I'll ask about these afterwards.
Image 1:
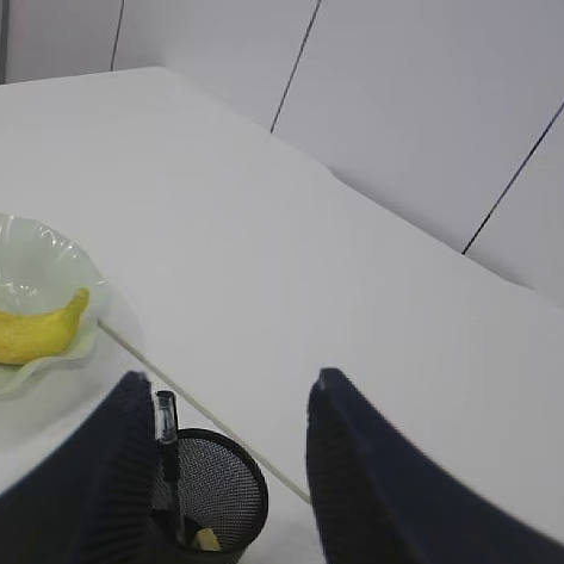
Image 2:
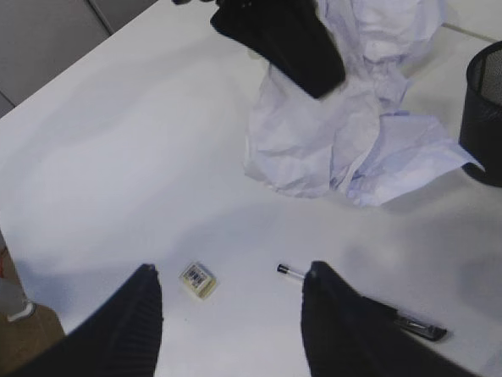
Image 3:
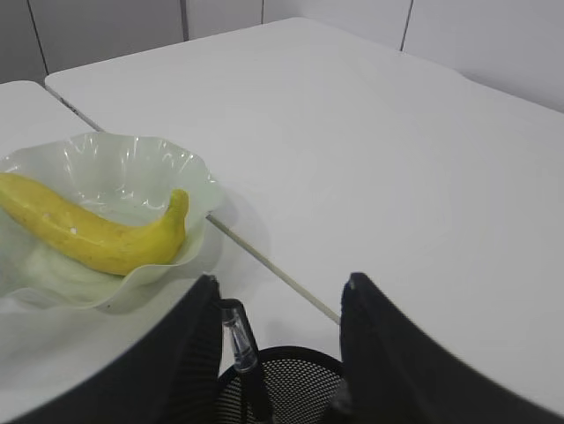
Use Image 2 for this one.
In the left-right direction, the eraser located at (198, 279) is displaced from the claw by 2.7 centimeters to the left.
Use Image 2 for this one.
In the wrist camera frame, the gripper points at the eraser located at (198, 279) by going down.
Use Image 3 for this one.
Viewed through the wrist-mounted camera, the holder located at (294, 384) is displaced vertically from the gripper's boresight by 10.5 centimeters down.
